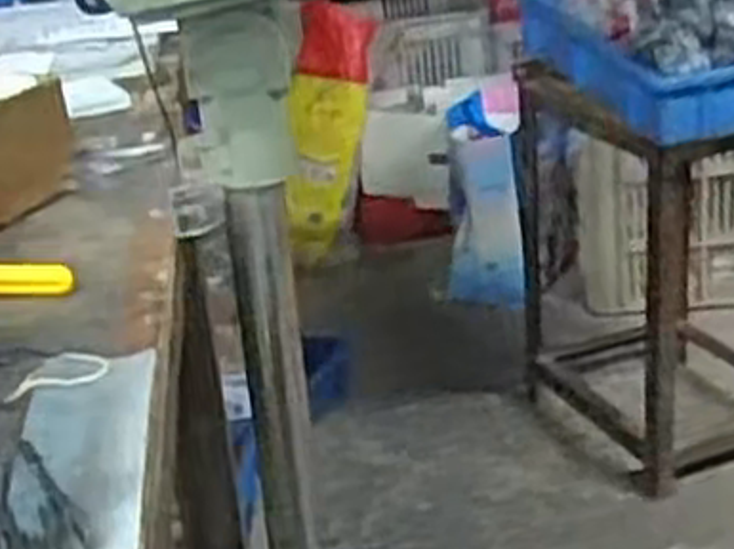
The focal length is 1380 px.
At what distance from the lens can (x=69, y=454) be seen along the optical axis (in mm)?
545

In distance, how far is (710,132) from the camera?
1.373 metres

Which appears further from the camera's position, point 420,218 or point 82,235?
point 420,218

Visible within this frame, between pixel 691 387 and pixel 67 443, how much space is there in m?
1.412

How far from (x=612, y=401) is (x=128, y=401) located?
1.367m

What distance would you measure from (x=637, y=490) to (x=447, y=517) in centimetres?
22.8

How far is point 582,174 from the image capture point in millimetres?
2048

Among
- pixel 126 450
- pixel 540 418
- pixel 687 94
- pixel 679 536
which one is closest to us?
pixel 126 450

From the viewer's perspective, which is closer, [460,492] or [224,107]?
[224,107]

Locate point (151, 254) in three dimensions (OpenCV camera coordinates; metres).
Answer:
(-0.118, -0.011, 0.755)

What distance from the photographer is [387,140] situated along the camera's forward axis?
7.946ft

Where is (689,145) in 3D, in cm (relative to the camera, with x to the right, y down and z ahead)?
(31.3, -12.4, 138.4)

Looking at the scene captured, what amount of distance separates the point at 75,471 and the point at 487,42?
2.069 metres

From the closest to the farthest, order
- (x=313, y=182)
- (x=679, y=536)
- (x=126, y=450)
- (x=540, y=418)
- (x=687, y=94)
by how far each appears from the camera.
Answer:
1. (x=126, y=450)
2. (x=687, y=94)
3. (x=679, y=536)
4. (x=540, y=418)
5. (x=313, y=182)

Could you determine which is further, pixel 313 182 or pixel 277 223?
pixel 313 182

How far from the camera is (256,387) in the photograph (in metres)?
0.908

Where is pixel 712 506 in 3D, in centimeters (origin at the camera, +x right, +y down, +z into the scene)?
(39.9, 26.9, 161.8)

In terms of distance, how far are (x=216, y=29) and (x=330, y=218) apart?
167.5 centimetres

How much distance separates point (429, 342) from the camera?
196.6 cm

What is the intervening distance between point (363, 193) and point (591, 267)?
473mm

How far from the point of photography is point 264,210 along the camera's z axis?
0.821m

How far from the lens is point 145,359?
0.619 metres

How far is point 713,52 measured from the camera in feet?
4.424
